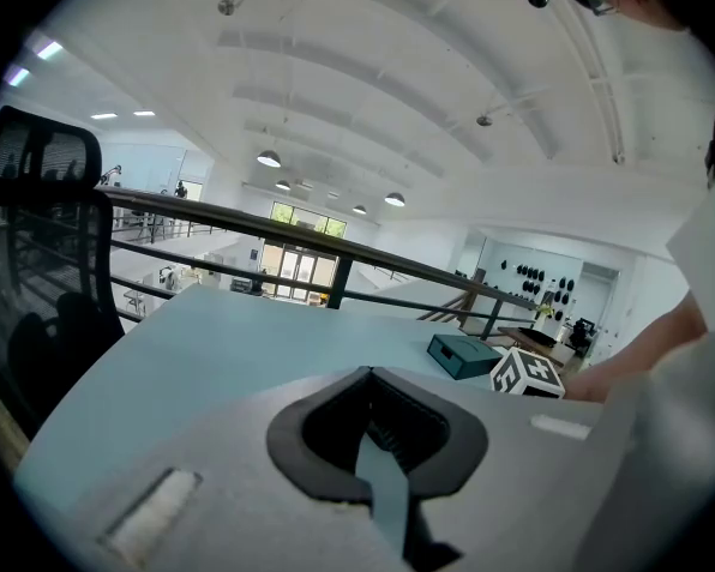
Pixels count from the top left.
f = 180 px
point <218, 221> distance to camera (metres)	0.555
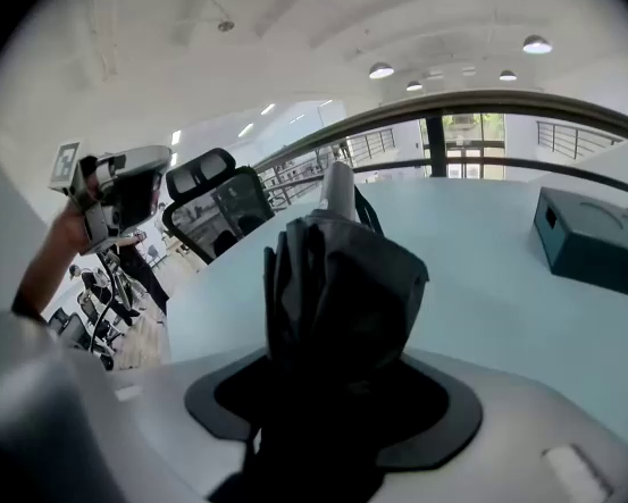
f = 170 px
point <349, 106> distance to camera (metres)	4.152
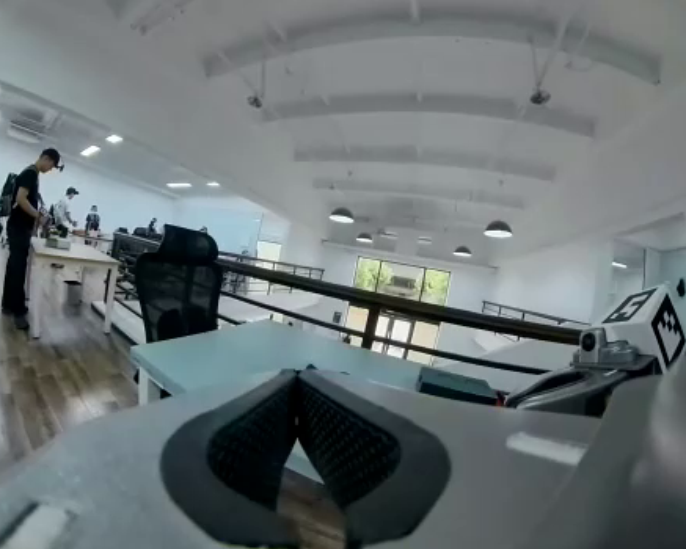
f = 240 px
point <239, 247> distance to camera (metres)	4.740
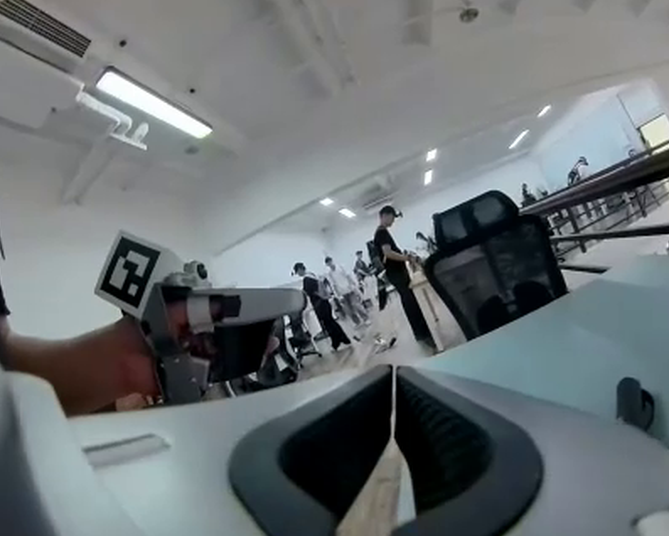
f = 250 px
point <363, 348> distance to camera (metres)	3.589
